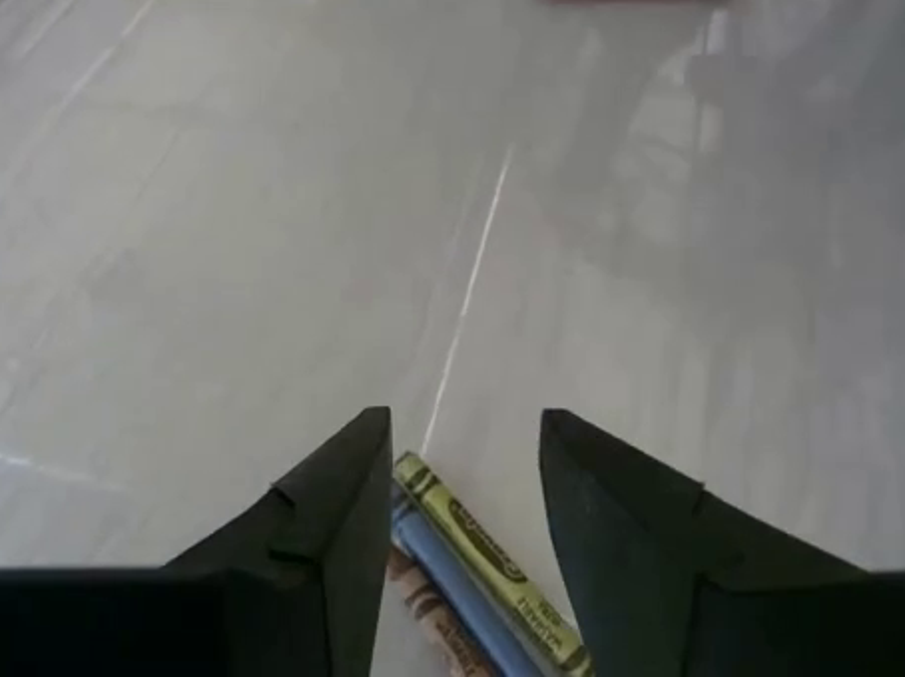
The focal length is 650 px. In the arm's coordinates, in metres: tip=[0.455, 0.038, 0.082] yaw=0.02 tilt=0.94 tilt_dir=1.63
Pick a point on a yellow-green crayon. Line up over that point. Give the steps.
Yellow-green crayon: pixel (489, 570)
Going straight down, the gripper lands at: (467, 553)
Offset right in the picture ≈ 0.006 m
Offset up in the picture ≈ -0.005 m
Picture right, in the arm's axes = (cos(yaw), sin(yaw)) = (cos(0.02), sin(0.02)) = (1.000, 0.020)
Picture up, in the arm's axes = (-sin(yaw), cos(yaw)) = (-0.020, 1.000)
Move = offset right * picture right + offset up * picture up = 0.006 * (1.000, 0.020) + (-0.005) * (-0.020, 1.000) = (0.006, -0.005) m
Target = tip + move = (0.455, 0.038) + (0.006, -0.005) = (0.461, 0.033) m
Distance to move = sqrt(0.006^2 + (-0.005)^2) = 0.008 m
Lined up before moving (within 0.02 m)? 0.008 < 0.02, so yes
